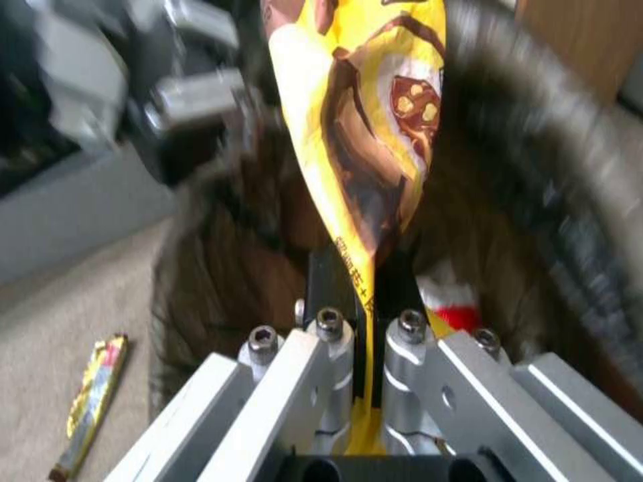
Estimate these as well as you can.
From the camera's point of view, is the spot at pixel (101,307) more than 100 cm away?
No
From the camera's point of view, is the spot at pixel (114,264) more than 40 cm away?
Yes
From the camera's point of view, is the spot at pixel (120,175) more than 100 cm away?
No
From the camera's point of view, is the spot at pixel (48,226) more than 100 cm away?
No
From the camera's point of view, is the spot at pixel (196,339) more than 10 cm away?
Yes
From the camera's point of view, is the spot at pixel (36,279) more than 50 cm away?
Yes
